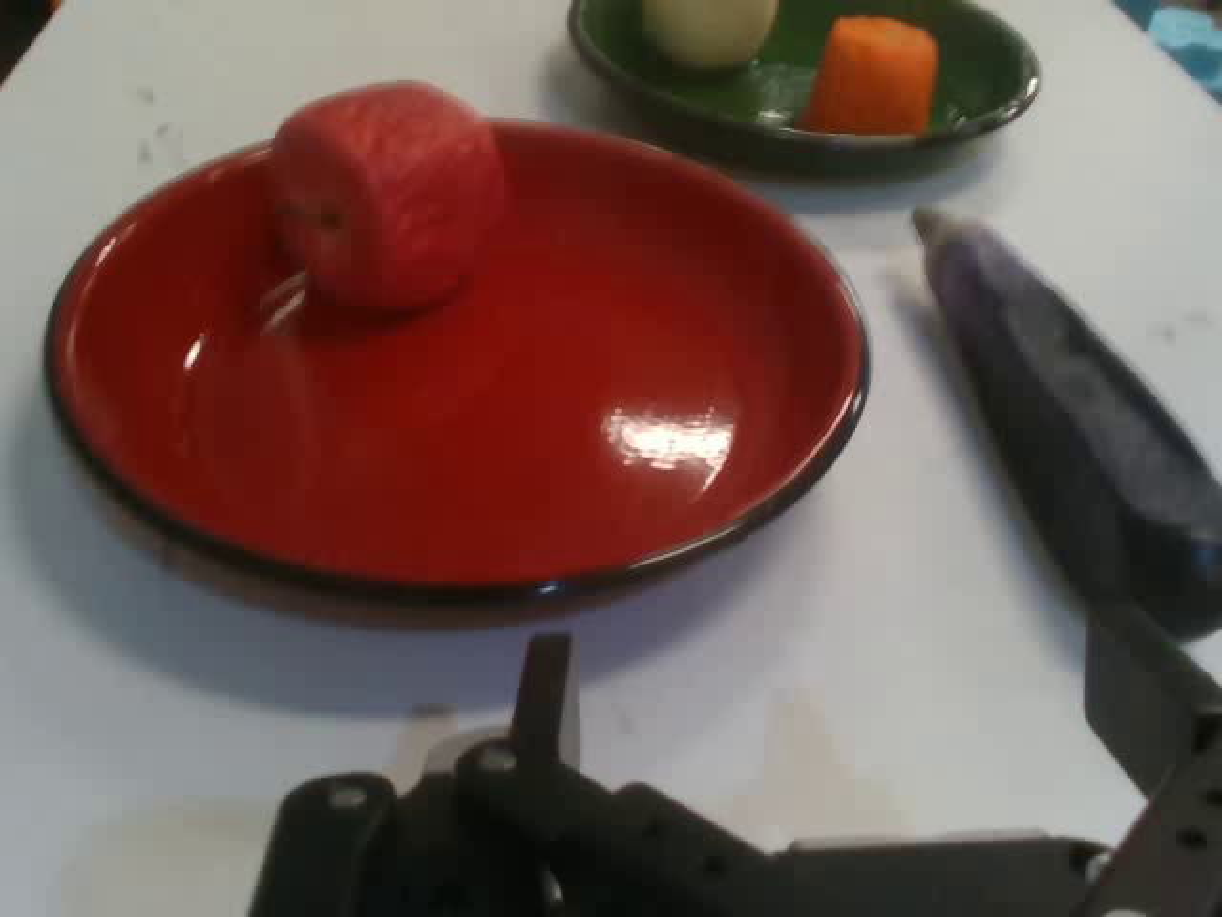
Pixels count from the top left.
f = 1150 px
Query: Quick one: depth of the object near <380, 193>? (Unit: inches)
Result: 14 inches
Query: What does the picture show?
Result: A dark gripper is over a white table with a red dish holding a red block-like object, a green dish holding an orange piece and a pale round item, and a dark purple eggplant.
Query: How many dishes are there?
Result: There are two dishes.
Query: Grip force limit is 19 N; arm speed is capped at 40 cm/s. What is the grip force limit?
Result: 19 N
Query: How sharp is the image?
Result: Somewhat soft and blurry.
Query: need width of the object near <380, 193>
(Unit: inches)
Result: 3 inches
